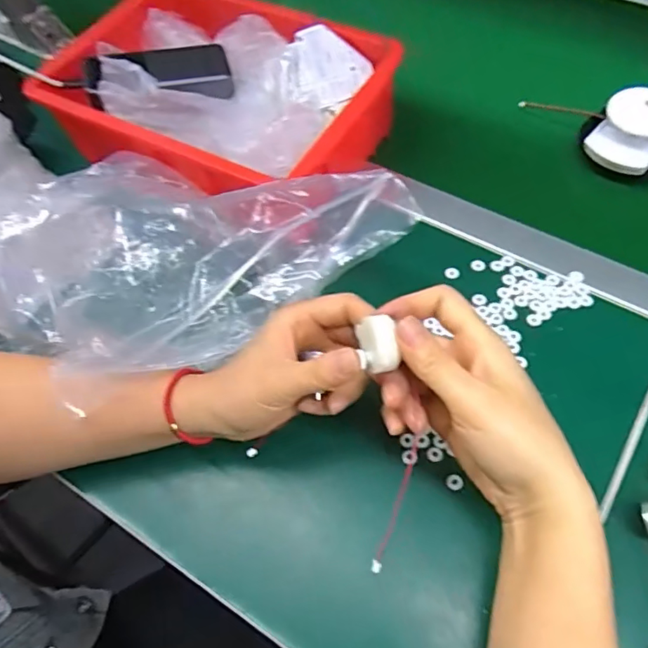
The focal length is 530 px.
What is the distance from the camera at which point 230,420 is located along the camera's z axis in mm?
339

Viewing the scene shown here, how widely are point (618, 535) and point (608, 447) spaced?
0.062m

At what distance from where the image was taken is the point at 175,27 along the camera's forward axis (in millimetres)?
577

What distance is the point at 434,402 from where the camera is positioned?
32.2 cm

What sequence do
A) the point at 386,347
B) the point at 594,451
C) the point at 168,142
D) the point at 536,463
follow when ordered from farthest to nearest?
the point at 168,142
the point at 594,451
the point at 386,347
the point at 536,463

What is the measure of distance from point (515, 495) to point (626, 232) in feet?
1.326

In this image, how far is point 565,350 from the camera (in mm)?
407

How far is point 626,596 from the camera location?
1.047 feet

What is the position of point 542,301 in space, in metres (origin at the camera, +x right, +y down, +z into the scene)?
(0.184, -0.019, 0.432)

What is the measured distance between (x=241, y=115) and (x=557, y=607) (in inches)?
17.30

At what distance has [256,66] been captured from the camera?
54.2cm

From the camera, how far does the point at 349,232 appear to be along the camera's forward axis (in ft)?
1.131

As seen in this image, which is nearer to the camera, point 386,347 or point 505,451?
point 505,451

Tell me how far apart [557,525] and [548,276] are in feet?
0.824

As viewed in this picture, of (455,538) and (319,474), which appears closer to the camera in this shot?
(455,538)

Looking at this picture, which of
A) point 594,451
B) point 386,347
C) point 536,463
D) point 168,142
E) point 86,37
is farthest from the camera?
point 86,37

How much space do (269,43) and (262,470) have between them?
400 mm

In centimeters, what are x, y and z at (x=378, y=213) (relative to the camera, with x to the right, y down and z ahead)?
(3.7, -7.1, 34.8)

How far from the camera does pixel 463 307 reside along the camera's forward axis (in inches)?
11.87

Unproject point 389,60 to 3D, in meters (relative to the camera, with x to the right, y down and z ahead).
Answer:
(0.059, -0.230, 0.472)

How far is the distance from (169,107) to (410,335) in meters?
0.313

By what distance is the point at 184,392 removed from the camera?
35.6cm

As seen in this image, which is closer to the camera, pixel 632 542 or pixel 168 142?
pixel 632 542
